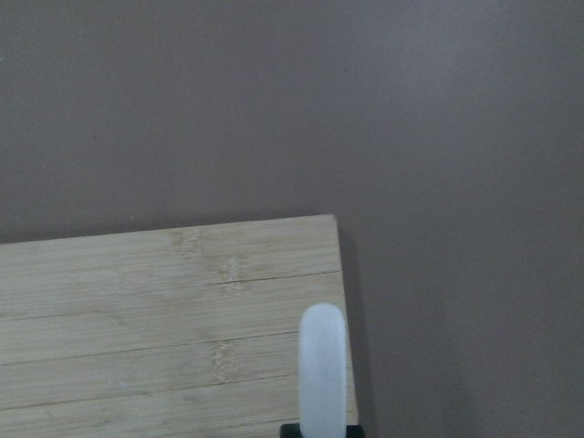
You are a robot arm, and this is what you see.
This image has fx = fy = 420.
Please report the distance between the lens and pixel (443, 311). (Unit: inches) About 10.3 inches.
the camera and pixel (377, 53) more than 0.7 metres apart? No.
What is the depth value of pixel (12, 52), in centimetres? About 26.7 centimetres.
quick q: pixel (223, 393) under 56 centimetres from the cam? Yes.
